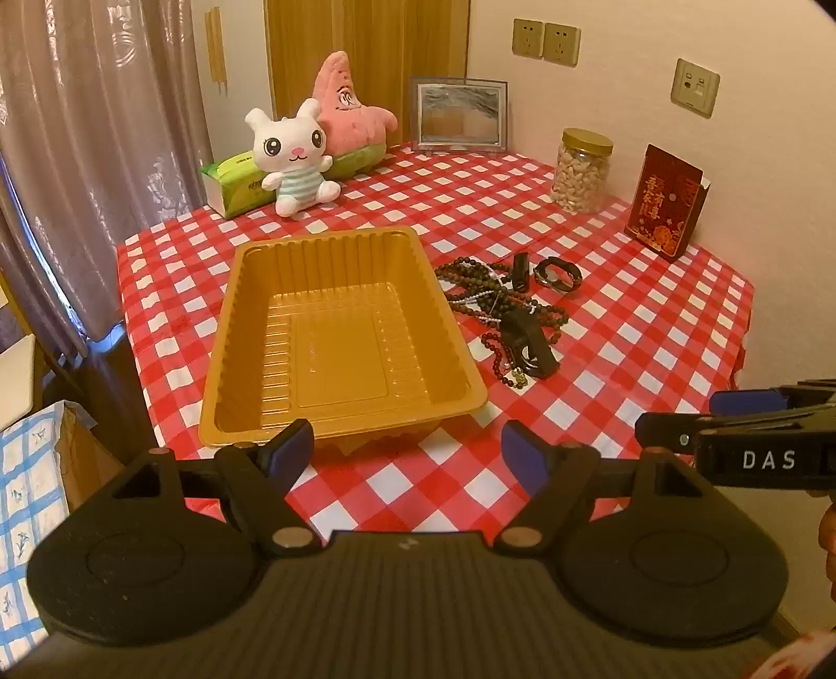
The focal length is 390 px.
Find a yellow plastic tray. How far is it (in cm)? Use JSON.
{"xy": [338, 331], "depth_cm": 41.3}
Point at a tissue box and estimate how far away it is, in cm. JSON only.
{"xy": [233, 182], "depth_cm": 55.2}
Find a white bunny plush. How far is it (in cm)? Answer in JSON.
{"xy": [288, 147], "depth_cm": 52.8}
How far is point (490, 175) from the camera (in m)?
0.724
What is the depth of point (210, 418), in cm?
25.4
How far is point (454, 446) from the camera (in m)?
0.318
